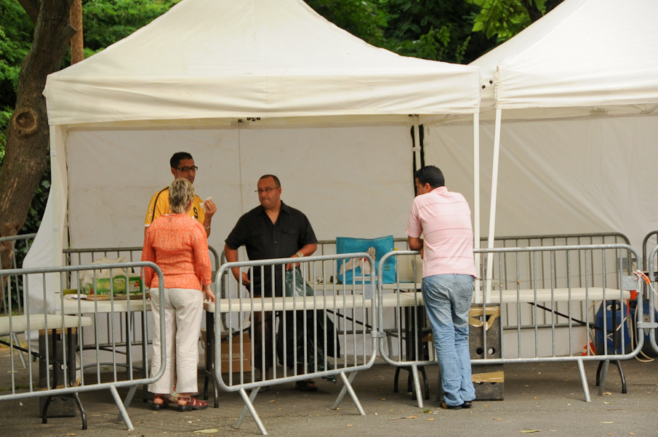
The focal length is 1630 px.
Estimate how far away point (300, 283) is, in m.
12.497
